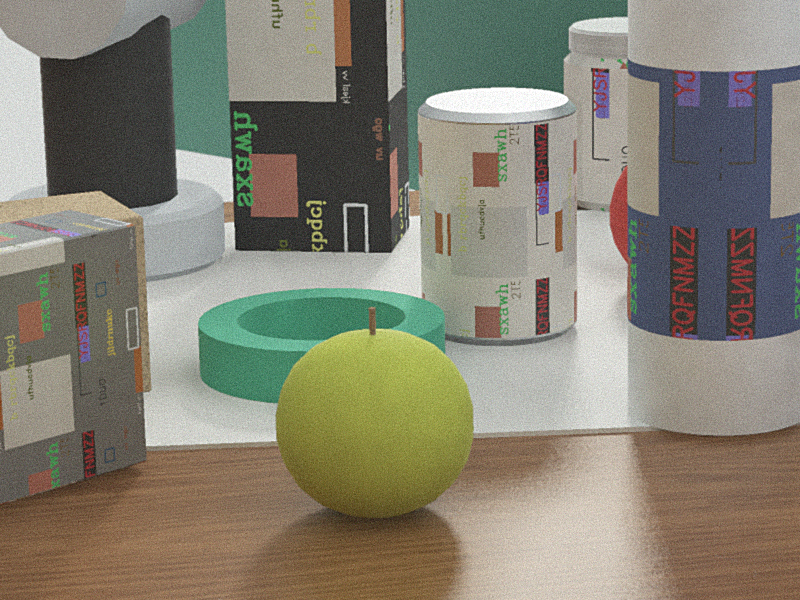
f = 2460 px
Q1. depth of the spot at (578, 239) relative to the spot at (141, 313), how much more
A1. about 28 cm

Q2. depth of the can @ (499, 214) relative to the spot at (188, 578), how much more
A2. about 26 cm

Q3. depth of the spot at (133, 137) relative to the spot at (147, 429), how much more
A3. about 25 cm

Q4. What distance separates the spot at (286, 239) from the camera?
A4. about 134 cm

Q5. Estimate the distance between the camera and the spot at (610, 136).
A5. about 140 cm

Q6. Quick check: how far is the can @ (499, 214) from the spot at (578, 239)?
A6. about 23 cm

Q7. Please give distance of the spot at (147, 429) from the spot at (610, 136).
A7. about 46 cm

